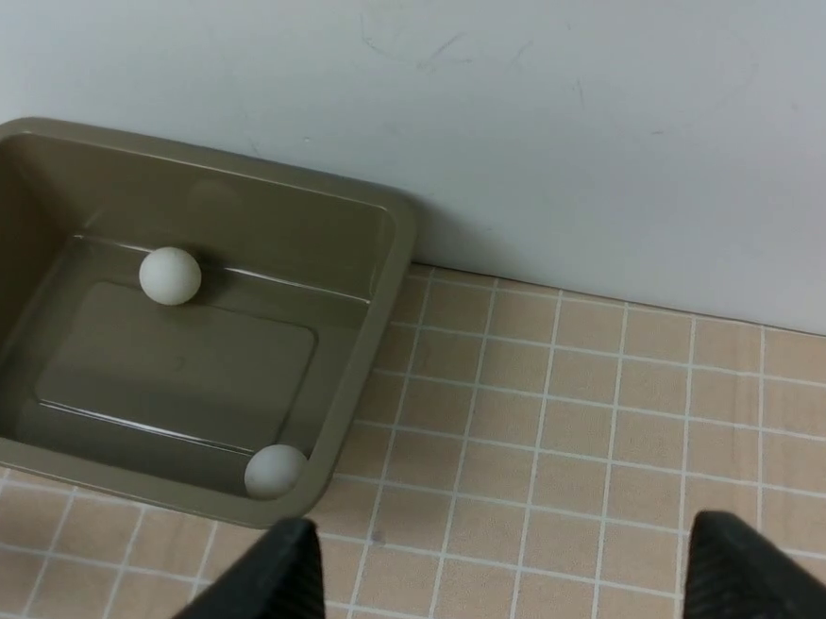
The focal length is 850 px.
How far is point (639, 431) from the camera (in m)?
0.57
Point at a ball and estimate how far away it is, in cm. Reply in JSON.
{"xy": [171, 276], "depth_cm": 58.8}
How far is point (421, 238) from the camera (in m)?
0.61
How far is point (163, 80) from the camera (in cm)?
52.7
